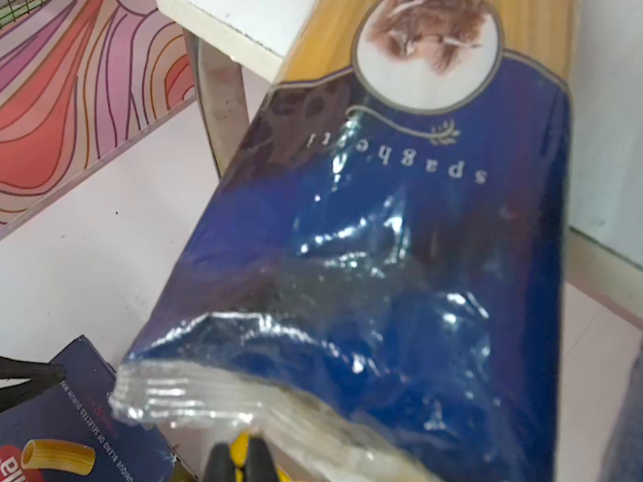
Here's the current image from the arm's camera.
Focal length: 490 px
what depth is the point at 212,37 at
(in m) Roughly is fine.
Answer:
Around 0.21 meters
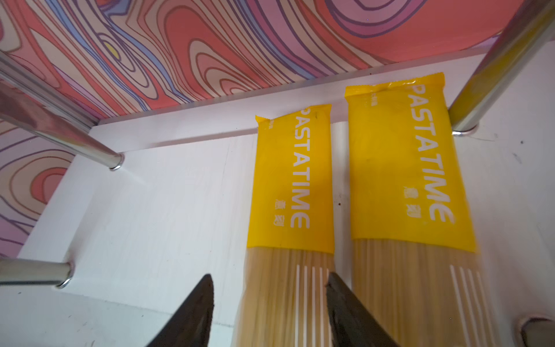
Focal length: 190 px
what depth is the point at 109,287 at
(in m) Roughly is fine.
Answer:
Around 0.23 meters
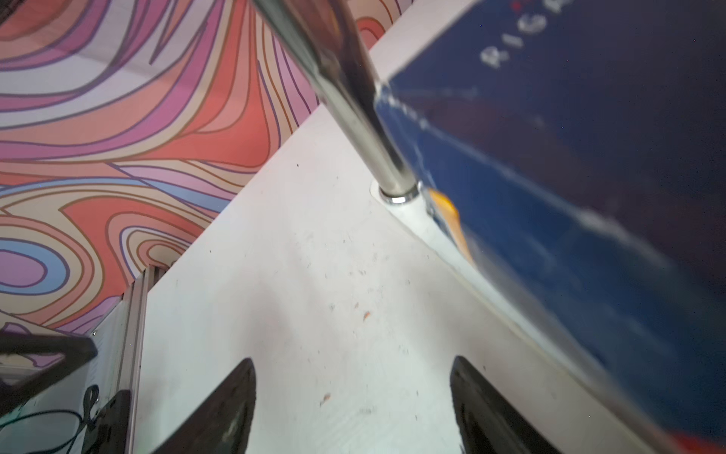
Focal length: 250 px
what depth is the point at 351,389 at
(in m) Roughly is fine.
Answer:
Around 0.18 meters
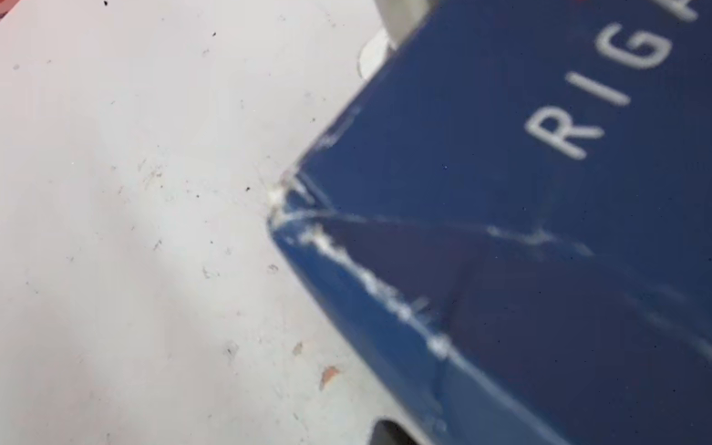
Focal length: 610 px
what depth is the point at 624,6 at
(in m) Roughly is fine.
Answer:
Around 0.09 meters
